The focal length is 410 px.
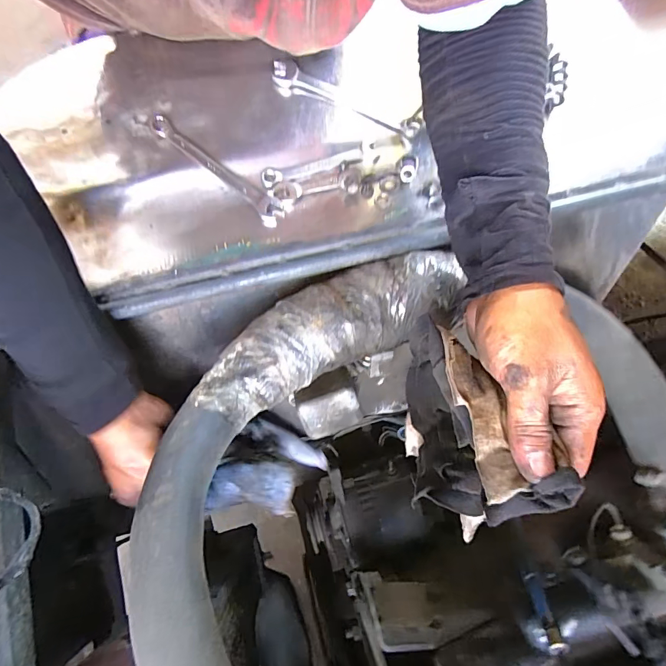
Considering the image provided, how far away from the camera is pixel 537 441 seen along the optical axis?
238 millimetres

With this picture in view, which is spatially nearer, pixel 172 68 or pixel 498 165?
pixel 498 165

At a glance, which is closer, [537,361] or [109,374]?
[537,361]

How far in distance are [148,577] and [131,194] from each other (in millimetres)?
332

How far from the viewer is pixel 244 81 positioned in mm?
427

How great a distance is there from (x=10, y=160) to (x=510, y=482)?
387 millimetres

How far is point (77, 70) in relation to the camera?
0.61 metres

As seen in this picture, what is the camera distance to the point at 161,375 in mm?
449

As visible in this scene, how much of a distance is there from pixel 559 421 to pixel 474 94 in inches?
9.08

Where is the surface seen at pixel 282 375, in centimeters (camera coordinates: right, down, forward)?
(-4.3, 3.6, 35.1)

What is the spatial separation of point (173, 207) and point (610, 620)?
0.53 meters

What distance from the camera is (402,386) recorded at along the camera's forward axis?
1.719 ft

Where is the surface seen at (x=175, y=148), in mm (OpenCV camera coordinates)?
(-157, -184, 405)

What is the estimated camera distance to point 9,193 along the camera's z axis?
269 millimetres

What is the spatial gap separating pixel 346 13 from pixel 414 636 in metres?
0.64

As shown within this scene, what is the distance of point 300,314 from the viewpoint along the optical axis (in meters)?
0.36

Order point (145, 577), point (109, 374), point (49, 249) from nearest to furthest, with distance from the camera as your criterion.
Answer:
point (145, 577), point (49, 249), point (109, 374)

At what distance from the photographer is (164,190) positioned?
40.1cm

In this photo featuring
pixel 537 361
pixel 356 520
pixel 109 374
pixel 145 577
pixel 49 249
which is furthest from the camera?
pixel 356 520

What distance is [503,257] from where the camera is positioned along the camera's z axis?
9.79 inches

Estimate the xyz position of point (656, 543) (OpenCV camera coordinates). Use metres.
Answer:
(0.302, 0.196, 0.379)

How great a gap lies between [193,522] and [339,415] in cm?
18.0

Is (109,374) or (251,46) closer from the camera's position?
(109,374)
